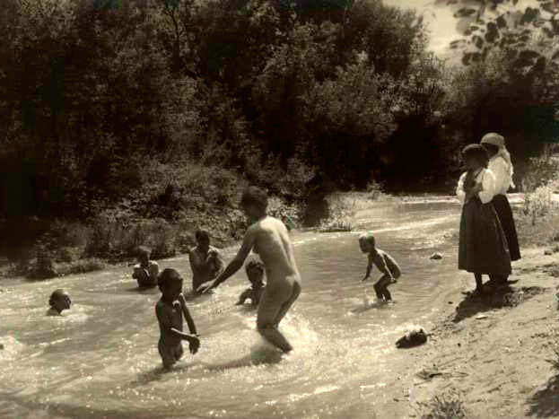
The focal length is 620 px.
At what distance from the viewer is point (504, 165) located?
753 cm

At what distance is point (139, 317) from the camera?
30.2 ft

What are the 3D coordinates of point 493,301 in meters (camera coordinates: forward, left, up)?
(7.28, -2.48, -1.06)

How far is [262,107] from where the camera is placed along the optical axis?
30239 mm

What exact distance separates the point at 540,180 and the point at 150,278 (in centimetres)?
2028

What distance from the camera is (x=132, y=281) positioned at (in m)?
12.6

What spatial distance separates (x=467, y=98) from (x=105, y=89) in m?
25.2

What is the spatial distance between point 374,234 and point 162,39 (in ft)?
64.5

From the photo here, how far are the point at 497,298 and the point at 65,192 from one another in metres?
14.0

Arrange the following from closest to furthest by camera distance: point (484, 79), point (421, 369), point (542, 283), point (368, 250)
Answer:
point (421, 369) < point (542, 283) < point (368, 250) < point (484, 79)

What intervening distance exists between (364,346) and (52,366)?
3448 mm

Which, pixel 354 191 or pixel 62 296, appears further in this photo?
pixel 354 191

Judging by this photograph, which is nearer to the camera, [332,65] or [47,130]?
[47,130]

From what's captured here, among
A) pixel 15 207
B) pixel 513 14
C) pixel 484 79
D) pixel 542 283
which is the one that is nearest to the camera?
pixel 513 14

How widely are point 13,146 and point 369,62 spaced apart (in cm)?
2593

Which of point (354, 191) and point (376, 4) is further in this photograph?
point (376, 4)

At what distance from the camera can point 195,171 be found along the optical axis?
19913 millimetres

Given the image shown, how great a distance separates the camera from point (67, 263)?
1470 centimetres

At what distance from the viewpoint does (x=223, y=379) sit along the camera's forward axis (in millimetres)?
5853

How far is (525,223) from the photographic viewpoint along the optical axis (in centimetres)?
1404

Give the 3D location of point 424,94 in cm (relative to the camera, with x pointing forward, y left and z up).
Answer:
(3824, -887, 701)

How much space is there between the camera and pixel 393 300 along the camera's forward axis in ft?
29.2

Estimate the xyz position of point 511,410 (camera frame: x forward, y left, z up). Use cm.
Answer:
(415, -153, -133)
